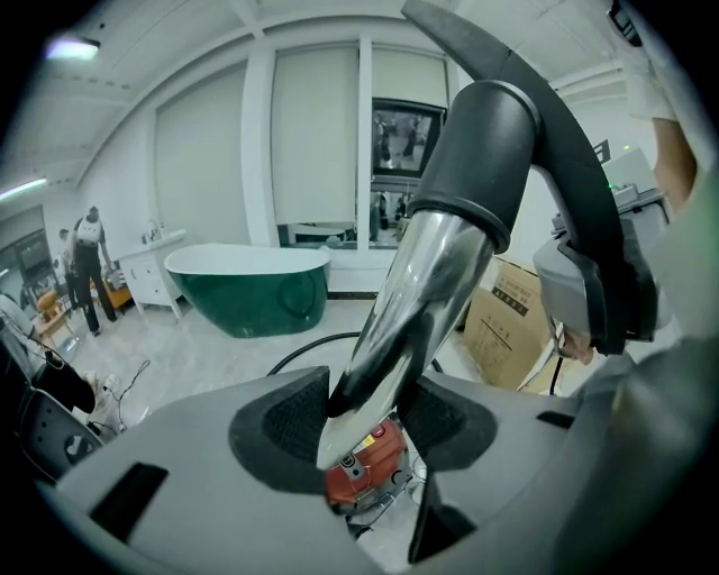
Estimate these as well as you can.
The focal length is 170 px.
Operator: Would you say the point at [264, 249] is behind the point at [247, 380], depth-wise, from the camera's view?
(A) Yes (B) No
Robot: (A)
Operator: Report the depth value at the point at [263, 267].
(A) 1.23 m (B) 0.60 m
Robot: (A)
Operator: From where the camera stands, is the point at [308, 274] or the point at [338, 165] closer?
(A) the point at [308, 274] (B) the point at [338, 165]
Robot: (A)
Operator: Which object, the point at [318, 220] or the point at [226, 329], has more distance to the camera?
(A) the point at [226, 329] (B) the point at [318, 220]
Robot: (B)
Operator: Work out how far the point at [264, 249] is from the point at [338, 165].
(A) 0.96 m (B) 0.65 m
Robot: (A)
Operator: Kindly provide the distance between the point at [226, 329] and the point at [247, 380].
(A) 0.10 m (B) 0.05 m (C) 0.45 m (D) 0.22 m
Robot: (C)
